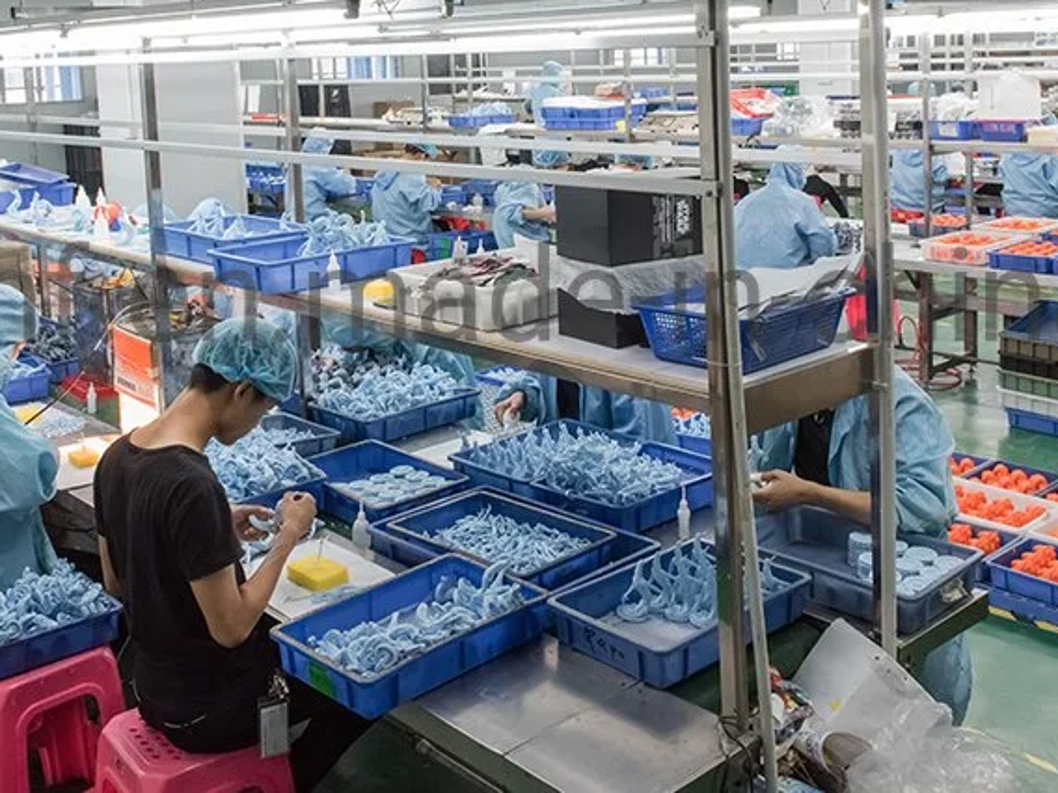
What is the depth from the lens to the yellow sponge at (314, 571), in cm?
304.9
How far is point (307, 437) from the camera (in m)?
4.137
